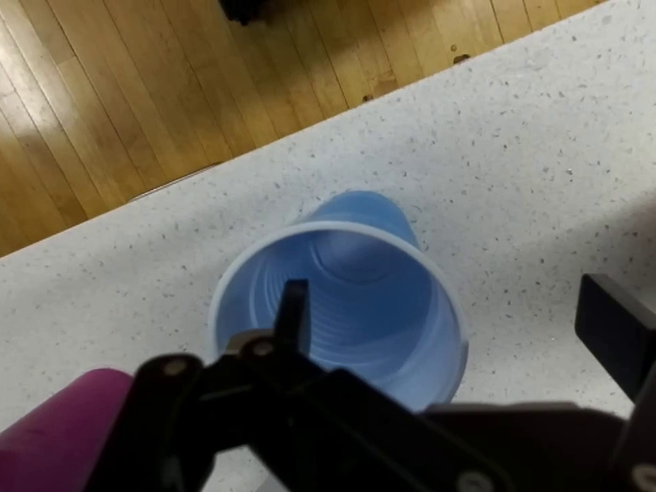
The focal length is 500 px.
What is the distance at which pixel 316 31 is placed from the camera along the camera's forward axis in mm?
1070

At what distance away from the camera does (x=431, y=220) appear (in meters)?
0.282

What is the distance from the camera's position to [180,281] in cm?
31.3

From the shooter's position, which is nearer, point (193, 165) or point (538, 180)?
point (538, 180)

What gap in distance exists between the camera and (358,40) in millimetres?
1067

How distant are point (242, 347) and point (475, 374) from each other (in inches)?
8.95

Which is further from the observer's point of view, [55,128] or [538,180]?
[55,128]

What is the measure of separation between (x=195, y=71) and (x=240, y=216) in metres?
0.940

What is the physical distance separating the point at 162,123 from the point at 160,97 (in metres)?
0.057

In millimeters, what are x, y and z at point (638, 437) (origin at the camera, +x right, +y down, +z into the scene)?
(47, 29, 74)

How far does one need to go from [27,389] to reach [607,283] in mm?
364

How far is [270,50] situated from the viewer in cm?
109.2

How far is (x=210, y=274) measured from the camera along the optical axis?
0.309 meters

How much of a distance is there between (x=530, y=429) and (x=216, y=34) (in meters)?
1.153

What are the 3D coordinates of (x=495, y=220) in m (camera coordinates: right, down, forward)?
(0.094, -0.014, 0.277)

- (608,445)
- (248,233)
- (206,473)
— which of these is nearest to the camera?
(608,445)

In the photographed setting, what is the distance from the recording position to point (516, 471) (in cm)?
7.9

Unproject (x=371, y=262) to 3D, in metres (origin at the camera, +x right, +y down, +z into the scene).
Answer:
(0.024, 0.009, 0.280)

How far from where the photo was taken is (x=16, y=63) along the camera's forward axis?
1.165 meters

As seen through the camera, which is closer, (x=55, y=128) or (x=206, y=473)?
(x=206, y=473)

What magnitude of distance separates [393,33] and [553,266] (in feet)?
2.961

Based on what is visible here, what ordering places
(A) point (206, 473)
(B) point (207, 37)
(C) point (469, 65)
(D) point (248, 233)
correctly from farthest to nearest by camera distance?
1. (B) point (207, 37)
2. (D) point (248, 233)
3. (C) point (469, 65)
4. (A) point (206, 473)

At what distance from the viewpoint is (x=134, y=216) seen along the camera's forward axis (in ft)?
0.992
